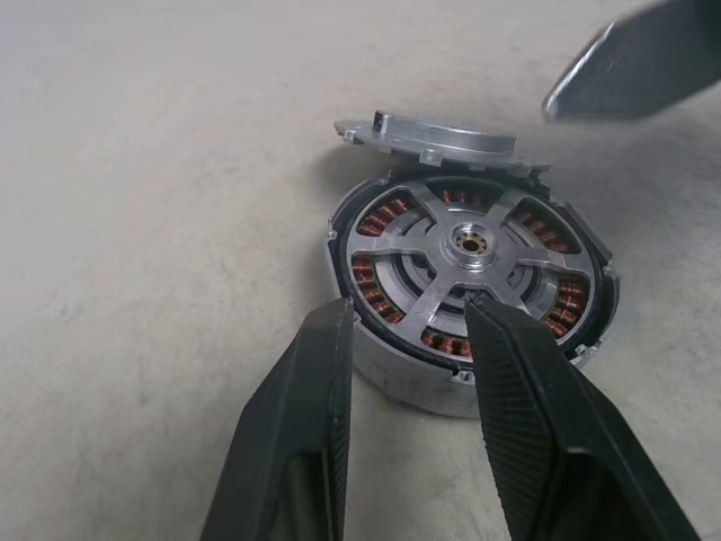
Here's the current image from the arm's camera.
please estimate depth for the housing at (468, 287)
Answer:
13.2cm
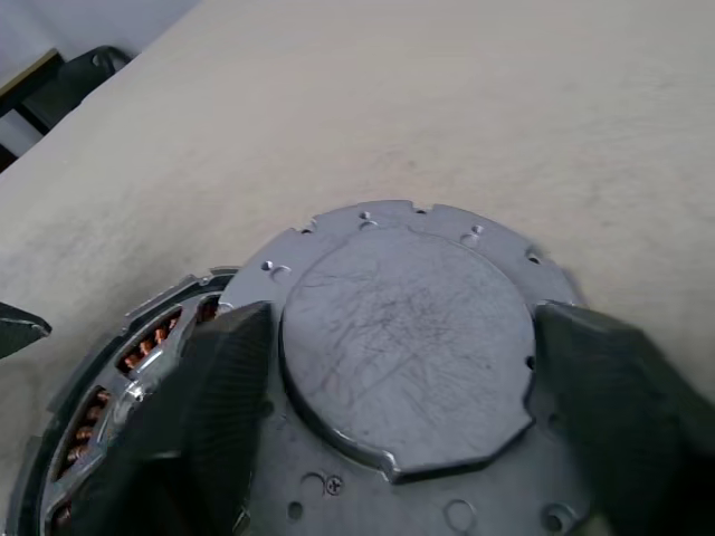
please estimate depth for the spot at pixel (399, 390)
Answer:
8.8cm
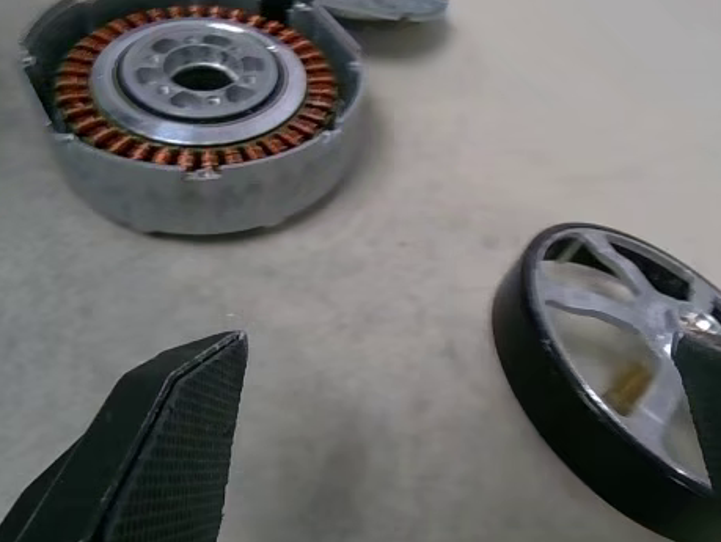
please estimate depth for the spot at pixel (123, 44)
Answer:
16.1cm
